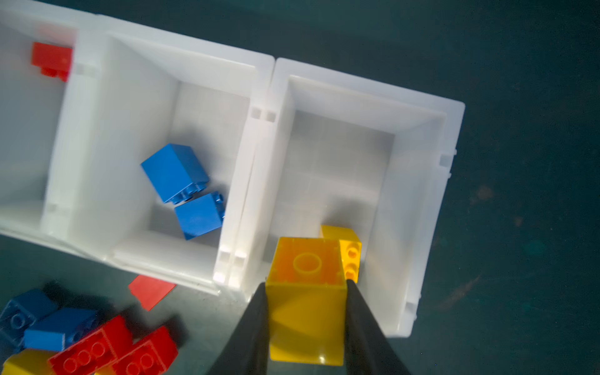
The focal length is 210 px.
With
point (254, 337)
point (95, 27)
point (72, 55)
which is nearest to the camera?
point (254, 337)

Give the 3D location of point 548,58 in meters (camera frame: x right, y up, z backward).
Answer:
(0.238, 0.105, -0.201)

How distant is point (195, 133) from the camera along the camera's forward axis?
213mm

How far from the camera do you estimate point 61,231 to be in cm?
14.1

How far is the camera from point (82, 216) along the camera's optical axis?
146 mm

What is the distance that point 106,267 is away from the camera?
0.733 feet

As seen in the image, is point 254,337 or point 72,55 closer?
point 254,337

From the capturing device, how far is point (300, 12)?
0.685 feet

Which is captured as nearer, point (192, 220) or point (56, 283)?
point (192, 220)

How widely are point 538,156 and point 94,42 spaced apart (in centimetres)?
37.7

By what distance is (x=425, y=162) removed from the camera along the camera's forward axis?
0.143 metres

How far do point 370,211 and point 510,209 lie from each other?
0.136 metres

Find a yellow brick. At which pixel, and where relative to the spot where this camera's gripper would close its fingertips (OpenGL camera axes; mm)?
(307, 318), offset (3, -1, 13)

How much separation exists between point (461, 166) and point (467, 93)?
6.6 cm

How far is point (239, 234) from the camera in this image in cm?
13.6

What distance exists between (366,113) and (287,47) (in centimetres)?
10.8

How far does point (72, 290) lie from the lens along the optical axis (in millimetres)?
225

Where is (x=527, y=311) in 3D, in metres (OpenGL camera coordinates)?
(0.223, -0.126, -0.207)
